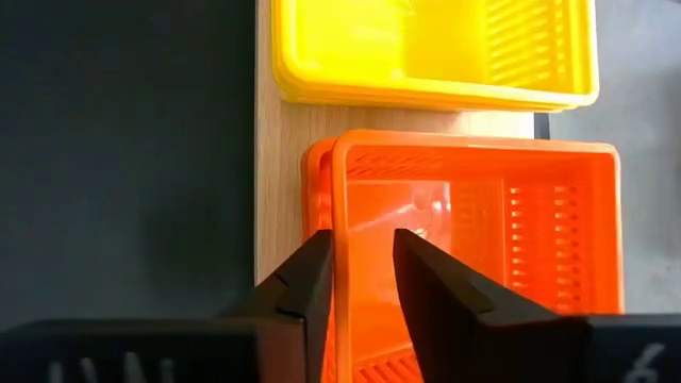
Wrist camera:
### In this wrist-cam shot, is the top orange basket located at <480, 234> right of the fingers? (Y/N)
Y

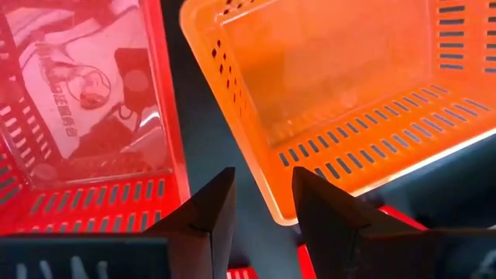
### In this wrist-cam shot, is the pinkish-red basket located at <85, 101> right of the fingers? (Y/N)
N

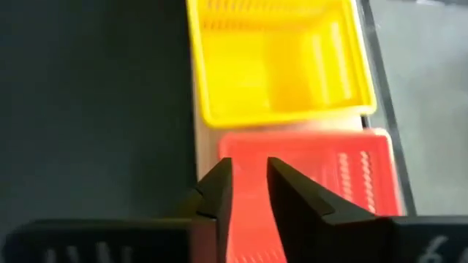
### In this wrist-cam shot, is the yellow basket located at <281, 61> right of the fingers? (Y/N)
Y

